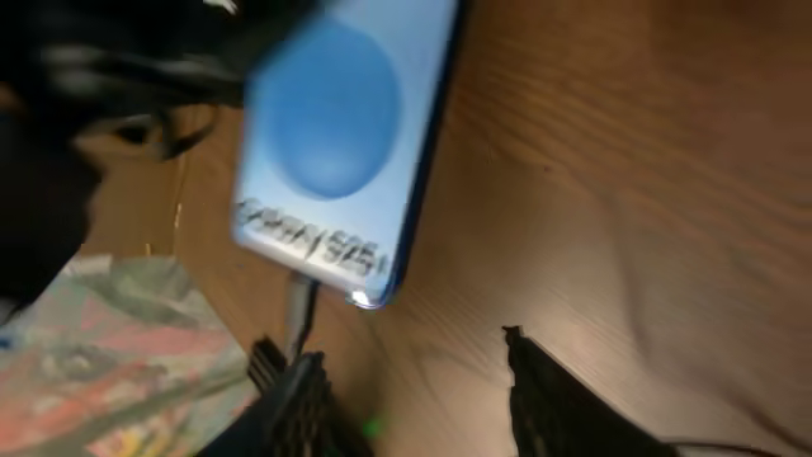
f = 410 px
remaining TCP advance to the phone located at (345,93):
6.0 cm
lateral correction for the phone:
left
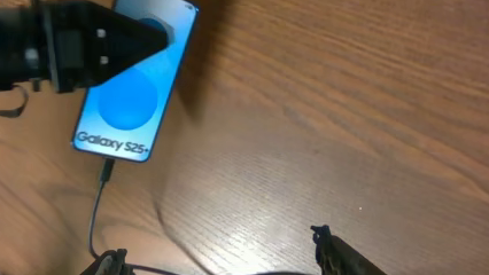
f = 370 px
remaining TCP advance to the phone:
24.5 cm
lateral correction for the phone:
left
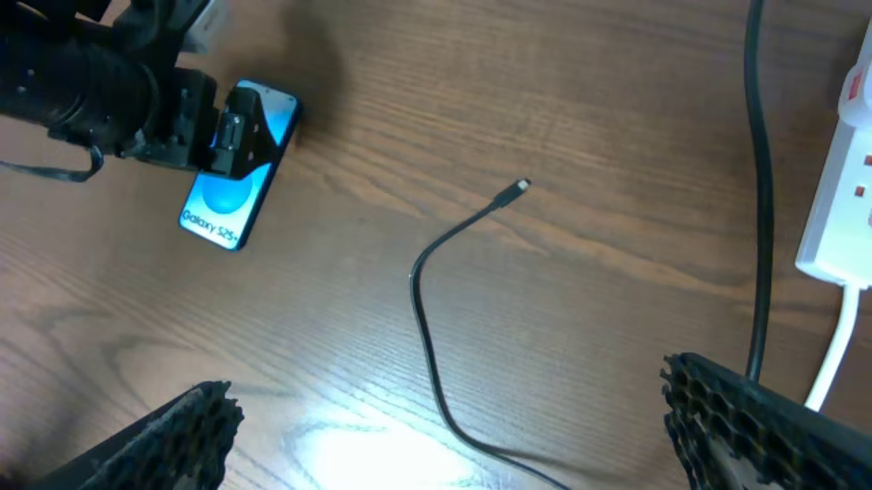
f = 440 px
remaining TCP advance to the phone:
31.6 cm
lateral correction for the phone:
left
